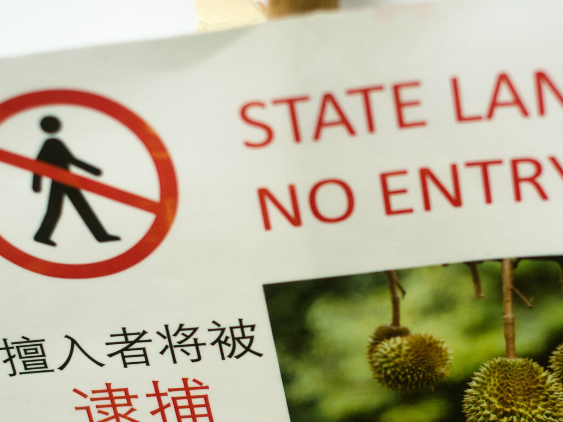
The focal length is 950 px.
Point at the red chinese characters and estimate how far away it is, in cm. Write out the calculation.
Position in the image: (164, 401)
Endpoints: (77, 410), (210, 404)
Size in the image = sqrt((210 - 77)^2 + (410 - 404)^2) = 133 px
Actual size: about 4.9 cm
Depth = focal length * actual size / size in the image = 950 * 4.9 / 133 = 35.0 cm
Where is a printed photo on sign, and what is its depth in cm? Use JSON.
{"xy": [460, 374], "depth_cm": 33.6}
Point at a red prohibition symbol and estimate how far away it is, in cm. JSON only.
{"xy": [66, 179], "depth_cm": 31.7}
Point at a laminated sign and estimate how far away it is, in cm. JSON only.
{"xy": [322, 265], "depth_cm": 32.4}
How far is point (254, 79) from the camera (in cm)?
30.0
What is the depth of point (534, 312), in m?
0.33
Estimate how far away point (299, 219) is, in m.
0.32
